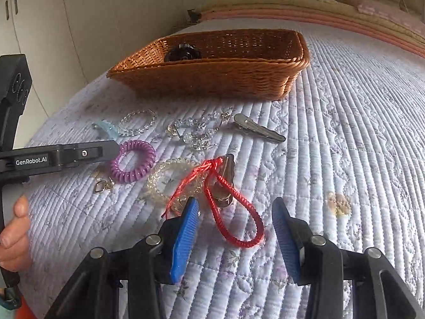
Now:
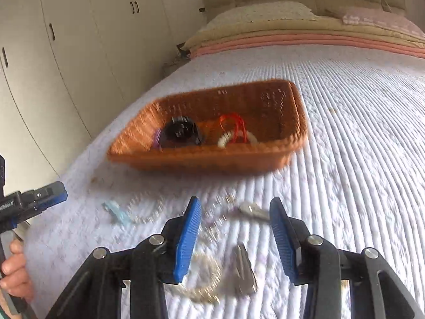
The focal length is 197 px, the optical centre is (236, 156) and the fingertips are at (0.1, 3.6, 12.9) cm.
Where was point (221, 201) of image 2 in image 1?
[216, 116]
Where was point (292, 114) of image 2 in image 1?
[297, 48]
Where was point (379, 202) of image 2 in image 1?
[378, 143]
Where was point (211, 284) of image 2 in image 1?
[191, 192]
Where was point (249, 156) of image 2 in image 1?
[249, 75]
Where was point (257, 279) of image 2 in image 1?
[244, 189]
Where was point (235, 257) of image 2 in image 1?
[222, 166]
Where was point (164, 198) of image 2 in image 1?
[157, 116]
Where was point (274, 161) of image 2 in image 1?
[274, 86]
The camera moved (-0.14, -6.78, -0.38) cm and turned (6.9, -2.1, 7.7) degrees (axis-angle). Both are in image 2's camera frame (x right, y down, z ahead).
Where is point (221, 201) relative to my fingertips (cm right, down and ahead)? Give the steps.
Match in image 1: (216, 116)
Lens distortion: small
Without the rotation = (216, 116) rotated by (-6.9, 2.1, -7.7) degrees = (220, 143)
Parallax in y = 143 - 201 = -58 px
Pixels from centre = 143 - 156 = -13 px
Depth = (focal length * move down - pixels from centre * move ahead) / parallax = (197 * (-6.78) - (-13) * (-0.38)) / (-58) = (-1335.66 - 4.94) / (-58) = -1340.6 / (-58) = 23.1 cm
Right of the camera = (x - centre x) * depth / focal length = (221 - 236) * 23.1 / 197 = -1.8 cm
Down from the camera = (y - centre y) * depth / focal length = (201 - 156) * 23.1 / 197 = 5.3 cm
From the fingertips = (right, down, depth) - fingertips = (-1.8, 5.3, 23.1) - (0.1, 3.6, 12.9) = (-1.9, 1.7, 10.2) cm
Would closing now pinch that exact spot? no
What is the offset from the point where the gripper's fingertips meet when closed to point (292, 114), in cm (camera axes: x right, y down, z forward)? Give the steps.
Match in image 1: (297, 48)
Lens distortion: too large to triangulate
Depth ≈ 23.3 cm
Right of the camera ≈ 7.0 cm
Down from the camera ≈ -5.2 cm
From the fingertips = (right, down, depth) - fingertips = (7.0, -5.2, 23.3) - (0.1, 3.6, 12.9) = (6.9, -8.8, 10.4) cm
Would closing now pinch that exact spot? no
